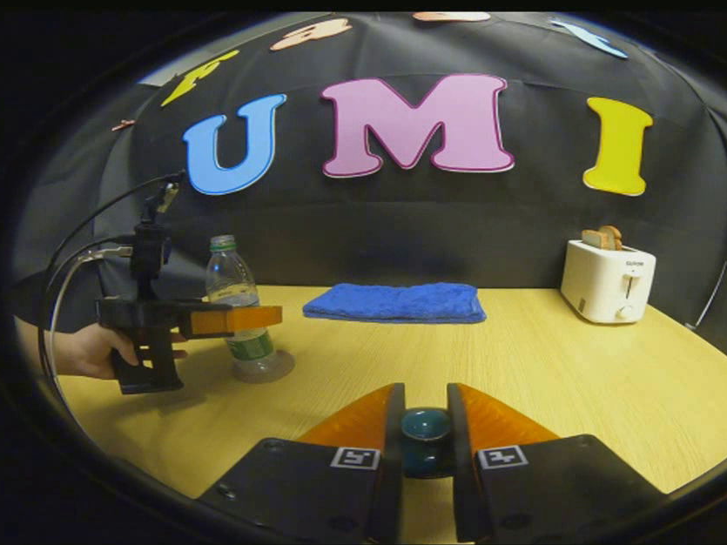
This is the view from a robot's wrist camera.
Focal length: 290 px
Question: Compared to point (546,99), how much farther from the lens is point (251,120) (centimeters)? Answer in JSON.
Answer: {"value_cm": 20.7}

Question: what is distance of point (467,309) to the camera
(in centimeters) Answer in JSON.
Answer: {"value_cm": 49.2}

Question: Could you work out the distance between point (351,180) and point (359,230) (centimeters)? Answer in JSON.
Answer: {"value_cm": 13.2}

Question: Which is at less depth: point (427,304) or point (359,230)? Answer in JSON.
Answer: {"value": "point (427,304)"}

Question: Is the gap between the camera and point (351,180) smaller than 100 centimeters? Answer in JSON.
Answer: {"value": true}

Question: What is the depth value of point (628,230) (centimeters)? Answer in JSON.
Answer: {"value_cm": 42.1}

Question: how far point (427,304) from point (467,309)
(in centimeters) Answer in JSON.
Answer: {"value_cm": 8.1}

